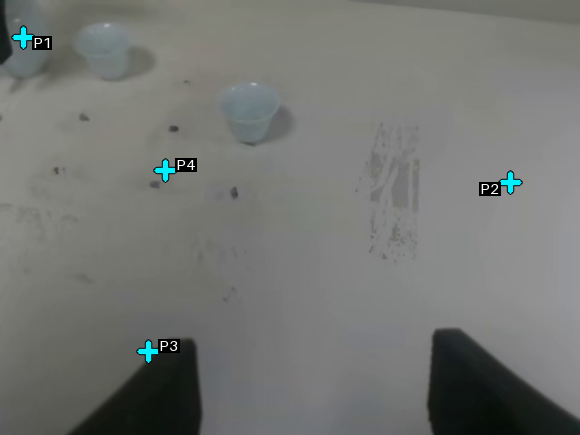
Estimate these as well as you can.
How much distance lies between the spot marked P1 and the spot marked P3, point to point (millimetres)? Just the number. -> 373
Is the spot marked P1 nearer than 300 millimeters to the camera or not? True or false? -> false
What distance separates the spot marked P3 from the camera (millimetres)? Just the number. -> 397
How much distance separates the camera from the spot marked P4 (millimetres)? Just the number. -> 513
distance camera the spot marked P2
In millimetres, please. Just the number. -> 506
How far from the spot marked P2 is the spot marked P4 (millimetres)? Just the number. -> 320
